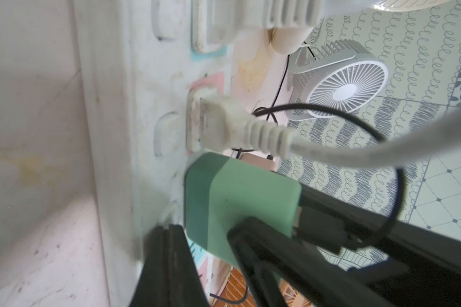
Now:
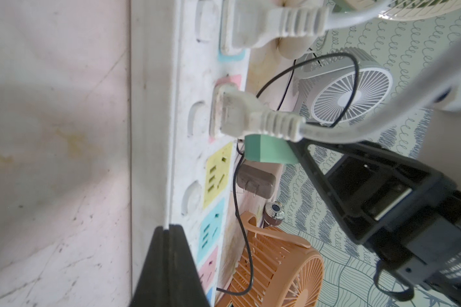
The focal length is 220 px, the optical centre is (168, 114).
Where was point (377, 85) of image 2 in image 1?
[373, 78]
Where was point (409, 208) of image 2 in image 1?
moved
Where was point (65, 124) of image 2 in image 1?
[14, 147]
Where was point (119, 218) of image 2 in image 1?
[94, 242]
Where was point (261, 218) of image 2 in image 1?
hidden
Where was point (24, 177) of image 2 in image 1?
out of view
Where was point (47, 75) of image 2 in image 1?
out of view
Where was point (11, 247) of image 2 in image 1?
out of view
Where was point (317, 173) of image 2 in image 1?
moved
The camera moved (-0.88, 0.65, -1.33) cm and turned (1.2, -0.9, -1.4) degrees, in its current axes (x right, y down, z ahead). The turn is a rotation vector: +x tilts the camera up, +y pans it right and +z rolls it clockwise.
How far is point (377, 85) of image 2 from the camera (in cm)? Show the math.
In image 1: (373, 78)
Lens distortion: small
Corrected for the turn = (373, 78) rotated by (-1.2, 0.9, 1.4) degrees = (380, 87)
Parallax in x = 380 − 377 = 3 px, too small to triangulate
Depth by eye ≈ 37.2 cm
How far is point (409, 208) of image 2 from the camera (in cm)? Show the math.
In image 1: it moved, so can't triangulate
Depth by eye ≈ 16.3 cm
